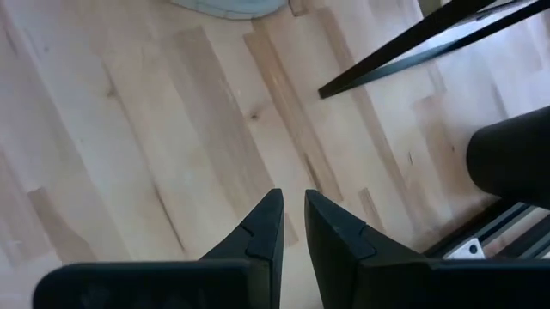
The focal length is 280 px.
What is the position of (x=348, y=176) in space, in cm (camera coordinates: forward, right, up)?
(28.1, 7.5, -2.4)

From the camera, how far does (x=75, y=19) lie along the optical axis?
0.22 metres

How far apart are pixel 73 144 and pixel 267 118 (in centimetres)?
16.0

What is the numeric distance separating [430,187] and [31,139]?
37.3 centimetres

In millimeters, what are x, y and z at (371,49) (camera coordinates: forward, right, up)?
(295, 104, 109)

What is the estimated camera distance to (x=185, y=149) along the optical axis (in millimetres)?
240

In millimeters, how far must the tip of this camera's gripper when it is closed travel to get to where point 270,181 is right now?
150

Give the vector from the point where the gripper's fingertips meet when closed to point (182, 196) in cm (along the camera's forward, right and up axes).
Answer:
(12.9, -8.8, -1.9)

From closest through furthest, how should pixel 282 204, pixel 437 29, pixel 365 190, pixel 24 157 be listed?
pixel 282 204
pixel 437 29
pixel 24 157
pixel 365 190

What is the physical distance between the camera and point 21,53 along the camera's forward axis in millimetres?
212

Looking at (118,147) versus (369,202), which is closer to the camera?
(118,147)

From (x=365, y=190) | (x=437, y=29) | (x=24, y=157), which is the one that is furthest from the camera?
(x=365, y=190)

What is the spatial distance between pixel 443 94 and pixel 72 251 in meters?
0.39

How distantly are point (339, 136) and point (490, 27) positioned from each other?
0.24 m

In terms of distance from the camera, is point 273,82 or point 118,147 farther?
point 273,82

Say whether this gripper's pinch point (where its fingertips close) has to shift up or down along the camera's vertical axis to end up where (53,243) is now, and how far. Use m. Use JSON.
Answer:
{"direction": "down", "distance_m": 0.051}

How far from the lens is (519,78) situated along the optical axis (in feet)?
1.15

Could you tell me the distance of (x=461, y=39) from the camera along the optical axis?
327 millimetres

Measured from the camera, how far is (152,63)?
23.6 centimetres

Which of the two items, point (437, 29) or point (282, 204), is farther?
point (437, 29)

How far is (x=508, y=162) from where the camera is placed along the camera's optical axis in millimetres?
276

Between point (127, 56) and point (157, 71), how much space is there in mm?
26

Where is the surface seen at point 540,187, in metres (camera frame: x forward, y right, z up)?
(0.252, 0.243, -0.032)

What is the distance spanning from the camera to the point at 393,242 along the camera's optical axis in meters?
0.07

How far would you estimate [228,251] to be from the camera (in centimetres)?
6.2

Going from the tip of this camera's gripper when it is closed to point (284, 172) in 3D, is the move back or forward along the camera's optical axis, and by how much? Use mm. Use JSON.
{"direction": "forward", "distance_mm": 154}

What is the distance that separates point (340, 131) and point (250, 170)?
9.9cm
